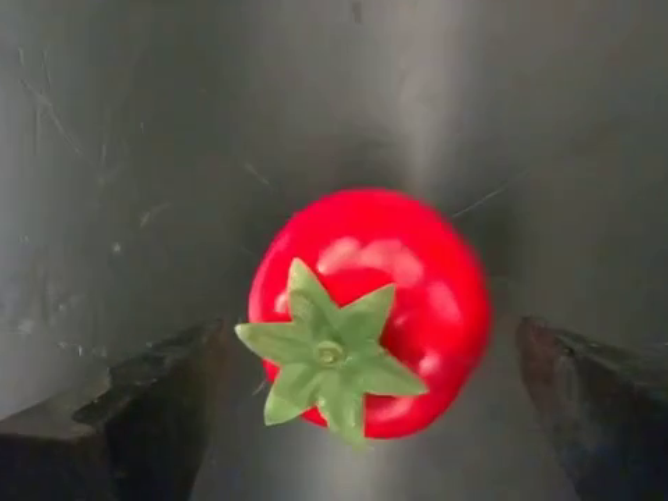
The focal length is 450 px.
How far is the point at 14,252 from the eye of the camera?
177 mm

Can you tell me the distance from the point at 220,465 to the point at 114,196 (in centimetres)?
11.8

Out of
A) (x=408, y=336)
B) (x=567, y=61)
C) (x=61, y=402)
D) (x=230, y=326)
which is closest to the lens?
(x=61, y=402)

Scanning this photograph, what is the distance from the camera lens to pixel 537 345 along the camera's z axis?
9.5 centimetres

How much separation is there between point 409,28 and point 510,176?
6.2 cm

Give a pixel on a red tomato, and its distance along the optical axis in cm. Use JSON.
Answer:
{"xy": [369, 312], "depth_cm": 10.1}

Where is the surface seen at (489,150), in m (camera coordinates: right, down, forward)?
(0.055, -0.035, 0.159)

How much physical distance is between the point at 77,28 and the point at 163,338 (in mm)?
118

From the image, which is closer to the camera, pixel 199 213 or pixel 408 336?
pixel 408 336

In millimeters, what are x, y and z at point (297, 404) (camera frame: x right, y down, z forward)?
(-9, 36, 105)

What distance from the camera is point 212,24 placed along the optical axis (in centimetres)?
15.6

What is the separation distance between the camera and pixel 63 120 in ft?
0.543

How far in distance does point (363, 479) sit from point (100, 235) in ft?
0.474

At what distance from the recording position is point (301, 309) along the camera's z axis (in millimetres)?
103

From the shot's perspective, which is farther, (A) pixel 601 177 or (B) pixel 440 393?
(A) pixel 601 177

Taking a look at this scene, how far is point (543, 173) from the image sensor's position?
0.522 ft

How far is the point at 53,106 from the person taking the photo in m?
0.165

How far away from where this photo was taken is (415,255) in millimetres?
109
